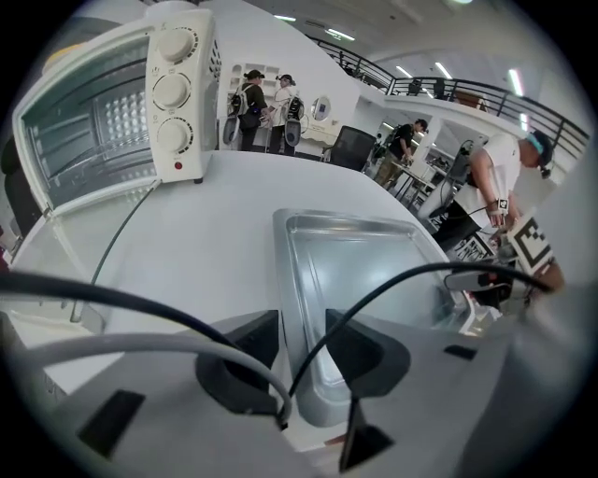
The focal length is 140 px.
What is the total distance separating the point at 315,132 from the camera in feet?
8.99

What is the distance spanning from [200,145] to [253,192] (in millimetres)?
115

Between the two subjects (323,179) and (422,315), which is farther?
(323,179)

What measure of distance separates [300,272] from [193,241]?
0.418 ft

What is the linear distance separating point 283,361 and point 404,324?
0.442 ft

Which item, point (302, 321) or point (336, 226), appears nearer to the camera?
point (302, 321)

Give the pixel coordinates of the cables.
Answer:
[140, 303]

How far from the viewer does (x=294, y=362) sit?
0.266ft

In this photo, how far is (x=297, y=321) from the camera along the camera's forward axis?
10.1 cm

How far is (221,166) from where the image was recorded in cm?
28.6

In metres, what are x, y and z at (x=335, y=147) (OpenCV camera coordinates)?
(0.451, -1.178, 1.591)

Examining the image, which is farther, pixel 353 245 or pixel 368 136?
pixel 368 136

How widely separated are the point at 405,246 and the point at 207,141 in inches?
16.42

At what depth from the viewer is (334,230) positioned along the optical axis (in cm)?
20.3

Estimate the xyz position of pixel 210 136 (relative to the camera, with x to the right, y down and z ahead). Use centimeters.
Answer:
(-19.1, -21.8, 22.8)

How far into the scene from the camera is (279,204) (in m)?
0.22

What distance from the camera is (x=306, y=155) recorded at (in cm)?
311.6

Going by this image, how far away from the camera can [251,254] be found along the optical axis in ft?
0.49
